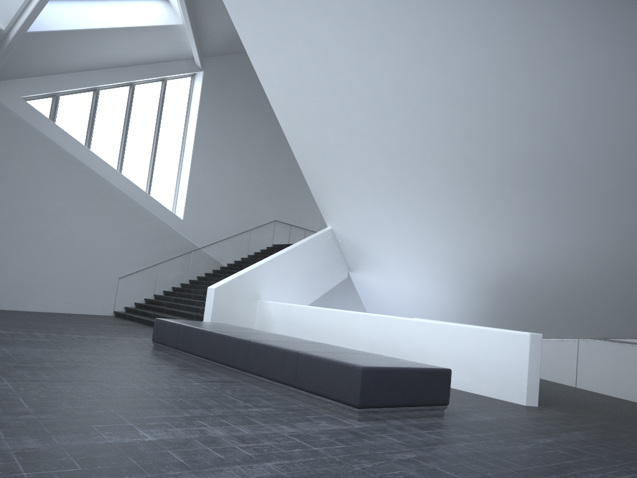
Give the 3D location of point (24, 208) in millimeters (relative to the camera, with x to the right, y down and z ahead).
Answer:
(-8557, -878, 16060)

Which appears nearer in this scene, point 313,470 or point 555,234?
point 313,470

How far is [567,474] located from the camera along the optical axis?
4582 millimetres

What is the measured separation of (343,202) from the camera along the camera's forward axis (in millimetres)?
16260

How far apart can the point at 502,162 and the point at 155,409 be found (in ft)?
24.3

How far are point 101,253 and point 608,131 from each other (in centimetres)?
1530

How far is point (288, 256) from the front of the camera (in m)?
16.1

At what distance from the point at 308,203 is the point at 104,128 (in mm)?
10776

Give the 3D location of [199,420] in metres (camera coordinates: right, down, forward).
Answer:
(-1.08, 1.66, 5.04)

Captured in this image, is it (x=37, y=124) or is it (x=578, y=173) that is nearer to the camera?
(x=578, y=173)

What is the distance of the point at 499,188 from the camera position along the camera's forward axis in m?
10.5

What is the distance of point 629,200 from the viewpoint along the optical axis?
27.7ft

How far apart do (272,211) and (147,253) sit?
6.84m

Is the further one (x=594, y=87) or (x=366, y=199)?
(x=366, y=199)

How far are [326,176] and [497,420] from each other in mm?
10136

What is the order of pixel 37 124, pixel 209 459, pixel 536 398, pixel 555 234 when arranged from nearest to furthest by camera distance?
pixel 209 459
pixel 536 398
pixel 555 234
pixel 37 124

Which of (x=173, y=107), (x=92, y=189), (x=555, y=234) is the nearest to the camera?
(x=555, y=234)

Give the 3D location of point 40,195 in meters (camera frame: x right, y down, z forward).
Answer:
(-8.29, -1.29, 16.42)

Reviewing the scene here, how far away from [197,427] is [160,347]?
18.1 ft

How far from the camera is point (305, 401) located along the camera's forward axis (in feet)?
21.3

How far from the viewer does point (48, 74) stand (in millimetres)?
16533

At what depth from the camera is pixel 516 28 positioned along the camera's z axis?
7.81m

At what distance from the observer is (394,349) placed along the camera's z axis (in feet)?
34.7
